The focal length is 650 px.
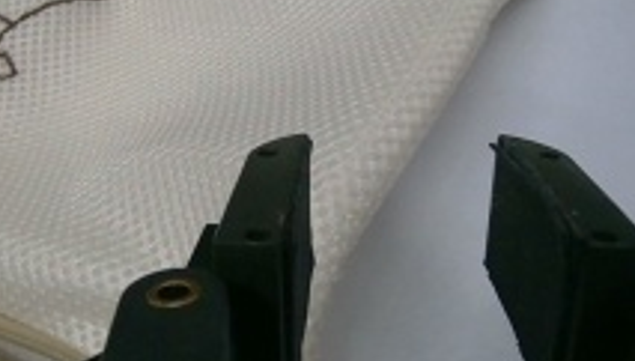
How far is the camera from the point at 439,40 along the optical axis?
0.207 m

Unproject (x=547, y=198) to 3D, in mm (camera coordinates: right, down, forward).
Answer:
(31, 2, 85)

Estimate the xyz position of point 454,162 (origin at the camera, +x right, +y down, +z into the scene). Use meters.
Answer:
(0.045, -0.006, 0.210)

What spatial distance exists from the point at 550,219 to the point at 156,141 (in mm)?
159

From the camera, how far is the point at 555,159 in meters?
0.097

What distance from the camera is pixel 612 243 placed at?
74 mm

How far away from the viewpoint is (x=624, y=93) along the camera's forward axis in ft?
0.707

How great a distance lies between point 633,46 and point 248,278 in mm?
203

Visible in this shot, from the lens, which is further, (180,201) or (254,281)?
(180,201)

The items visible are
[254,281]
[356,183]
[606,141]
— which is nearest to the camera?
[254,281]

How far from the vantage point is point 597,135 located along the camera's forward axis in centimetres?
20.8

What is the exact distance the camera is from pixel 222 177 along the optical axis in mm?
190

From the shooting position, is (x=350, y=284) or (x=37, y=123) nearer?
(x=350, y=284)

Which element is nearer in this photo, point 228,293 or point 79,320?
point 228,293

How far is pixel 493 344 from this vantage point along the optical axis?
0.174m

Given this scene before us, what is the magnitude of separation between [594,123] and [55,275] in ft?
0.566

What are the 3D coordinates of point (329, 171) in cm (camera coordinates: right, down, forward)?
(0.3, -0.2, 17.7)

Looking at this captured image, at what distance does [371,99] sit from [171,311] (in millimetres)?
137

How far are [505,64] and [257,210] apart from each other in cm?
17.2

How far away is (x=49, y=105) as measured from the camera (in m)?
0.241

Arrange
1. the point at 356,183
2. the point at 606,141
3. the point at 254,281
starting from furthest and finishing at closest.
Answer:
the point at 606,141, the point at 356,183, the point at 254,281

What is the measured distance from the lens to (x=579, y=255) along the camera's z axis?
0.246 ft

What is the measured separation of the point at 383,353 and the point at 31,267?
0.101 metres
